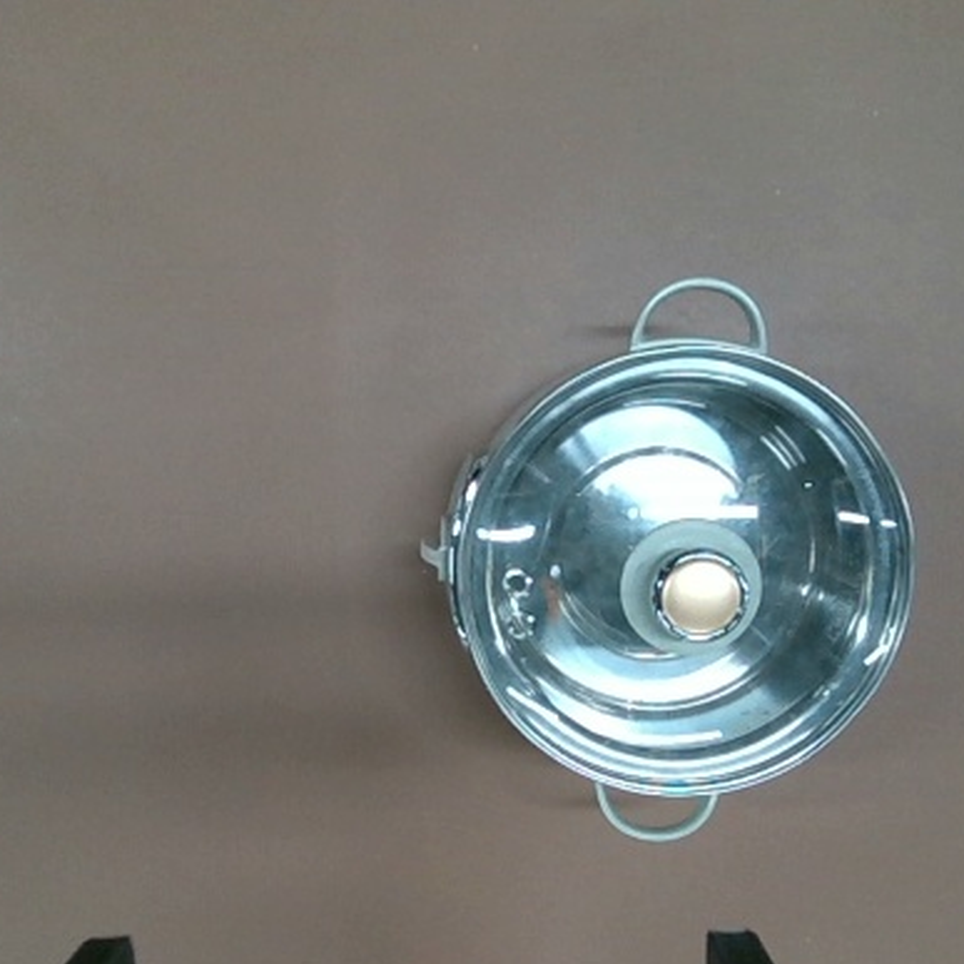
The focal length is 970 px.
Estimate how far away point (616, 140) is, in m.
0.595
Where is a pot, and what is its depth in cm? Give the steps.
Location: (671, 556)
Endpoints: (509, 719), (856, 419)
Apparent size = sqrt((856 - 509)^2 + (719 - 419)^2) = 459 px
Physical size: about 24.7 cm
Depth = focal length * physical size / apparent size = 970 * 24.7 / 459 = 52.2 cm
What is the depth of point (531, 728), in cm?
53.6
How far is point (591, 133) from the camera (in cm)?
59.5
